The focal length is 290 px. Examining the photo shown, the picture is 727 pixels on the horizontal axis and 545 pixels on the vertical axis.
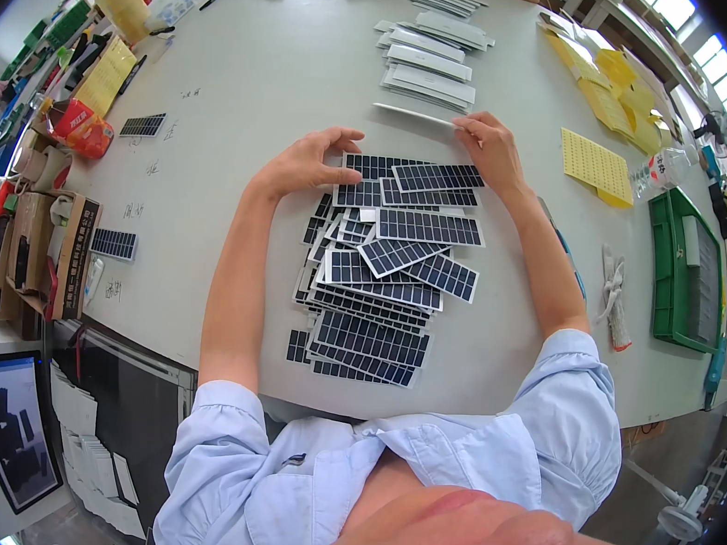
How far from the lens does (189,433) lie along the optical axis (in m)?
0.174

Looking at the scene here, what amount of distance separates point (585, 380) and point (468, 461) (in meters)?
0.138

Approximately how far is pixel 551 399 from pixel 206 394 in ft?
1.031

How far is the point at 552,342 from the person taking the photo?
25.3 centimetres

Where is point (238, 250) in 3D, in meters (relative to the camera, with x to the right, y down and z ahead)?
(-0.133, -0.024, 0.285)

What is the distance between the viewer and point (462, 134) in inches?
13.67

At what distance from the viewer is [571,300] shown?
0.978 ft

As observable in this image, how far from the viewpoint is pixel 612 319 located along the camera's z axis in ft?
1.149

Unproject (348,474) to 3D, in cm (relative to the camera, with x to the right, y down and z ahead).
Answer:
(-0.9, 15.4, 18.0)

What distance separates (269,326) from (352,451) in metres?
0.196

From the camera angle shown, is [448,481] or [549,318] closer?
[448,481]

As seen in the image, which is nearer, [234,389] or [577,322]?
[234,389]

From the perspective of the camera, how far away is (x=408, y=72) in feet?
1.229

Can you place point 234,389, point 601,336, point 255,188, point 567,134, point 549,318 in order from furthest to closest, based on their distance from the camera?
1. point 567,134
2. point 601,336
3. point 549,318
4. point 255,188
5. point 234,389

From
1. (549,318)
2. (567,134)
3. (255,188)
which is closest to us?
(255,188)

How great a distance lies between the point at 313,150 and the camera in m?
0.305

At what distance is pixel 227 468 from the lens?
0.541 ft

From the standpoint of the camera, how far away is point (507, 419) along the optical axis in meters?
0.174

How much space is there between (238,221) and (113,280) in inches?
11.38

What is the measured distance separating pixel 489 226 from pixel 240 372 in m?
0.360

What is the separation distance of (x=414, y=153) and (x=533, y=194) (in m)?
0.174

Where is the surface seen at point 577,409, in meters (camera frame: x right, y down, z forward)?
(0.172, 0.106, 0.160)
